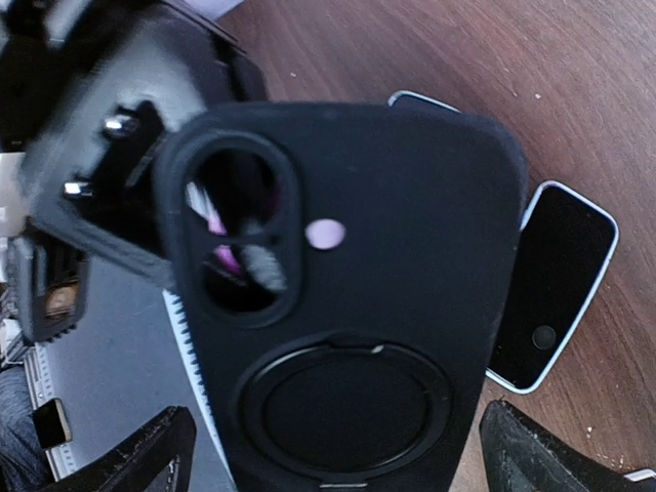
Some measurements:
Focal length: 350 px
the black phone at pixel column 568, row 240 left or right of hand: Right
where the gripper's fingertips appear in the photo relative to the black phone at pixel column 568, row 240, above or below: Below
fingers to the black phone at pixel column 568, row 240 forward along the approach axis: 14 cm
